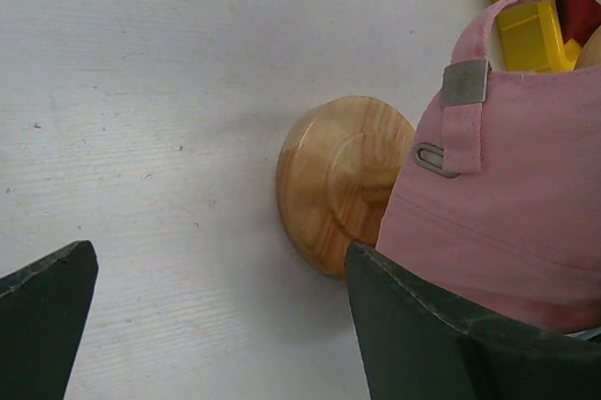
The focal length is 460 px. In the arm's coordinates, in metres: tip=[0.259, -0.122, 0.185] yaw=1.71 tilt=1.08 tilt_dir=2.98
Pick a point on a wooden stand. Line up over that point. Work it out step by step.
Wooden stand: at (343, 152)
Where the gripper would land: (104, 255)
Offset right in the image ≈ 0.173 m
Offset up in the image ≈ 0.081 m
Image right, in the arm's axes = (cos(yaw), sin(yaw)) = (cos(1.71), sin(1.71)) = (-0.139, 0.990)
Image up, in the arm's axes = (-sin(yaw), cos(yaw)) = (-0.990, -0.139)
Move = offset right × image right + offset up × image up = 0.173 × (-0.139, 0.990) + 0.081 × (-0.990, -0.139) = (-0.104, 0.160) m
New position = tip + move = (0.259, -0.122) + (-0.104, 0.160) = (0.155, 0.038) m
Distance to move = √((-0.104)² + 0.160²) = 0.191 m
Lined up to begin with (within 0.02 m)? 0.191 ≥ 0.02, so no
